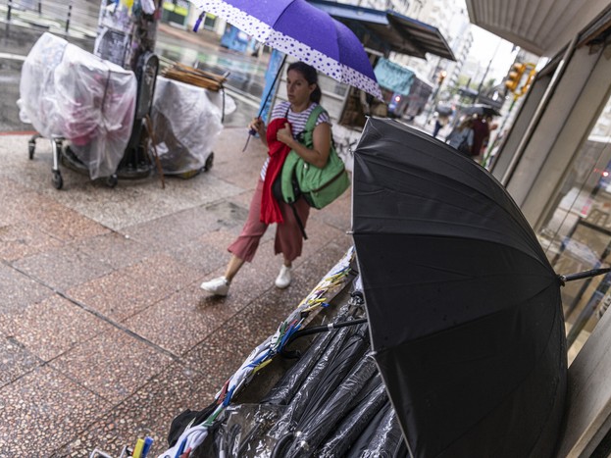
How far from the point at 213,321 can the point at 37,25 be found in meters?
15.4

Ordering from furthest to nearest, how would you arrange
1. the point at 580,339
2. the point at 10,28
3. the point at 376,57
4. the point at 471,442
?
the point at 10,28, the point at 376,57, the point at 580,339, the point at 471,442

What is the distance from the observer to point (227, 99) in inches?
322

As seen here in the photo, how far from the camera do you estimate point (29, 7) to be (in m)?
18.2

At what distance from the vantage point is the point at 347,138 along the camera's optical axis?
33.3 feet

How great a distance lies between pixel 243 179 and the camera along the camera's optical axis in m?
7.40

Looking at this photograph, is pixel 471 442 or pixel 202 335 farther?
pixel 202 335

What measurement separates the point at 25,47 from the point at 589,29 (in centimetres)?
1253

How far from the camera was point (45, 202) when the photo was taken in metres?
4.82

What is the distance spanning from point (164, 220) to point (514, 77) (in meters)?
15.1

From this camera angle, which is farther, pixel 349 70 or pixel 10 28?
pixel 10 28

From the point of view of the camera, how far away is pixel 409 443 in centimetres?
107

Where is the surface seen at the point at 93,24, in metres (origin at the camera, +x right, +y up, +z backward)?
(-9.44, 9.15, -20.59)

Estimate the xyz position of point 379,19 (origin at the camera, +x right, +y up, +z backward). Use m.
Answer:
(1.41, 4.03, -8.68)

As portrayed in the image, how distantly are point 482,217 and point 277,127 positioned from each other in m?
2.41

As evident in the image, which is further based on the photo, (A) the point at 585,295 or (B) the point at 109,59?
(B) the point at 109,59

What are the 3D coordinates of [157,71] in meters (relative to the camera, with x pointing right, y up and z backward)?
(-1.87, 2.00, -5.80)

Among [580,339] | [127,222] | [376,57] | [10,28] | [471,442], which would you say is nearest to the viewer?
[471,442]

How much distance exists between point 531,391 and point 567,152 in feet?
13.5

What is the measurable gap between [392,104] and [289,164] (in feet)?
86.7

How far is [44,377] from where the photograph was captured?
272cm

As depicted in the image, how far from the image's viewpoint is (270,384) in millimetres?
2020

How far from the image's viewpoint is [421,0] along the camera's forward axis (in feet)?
235
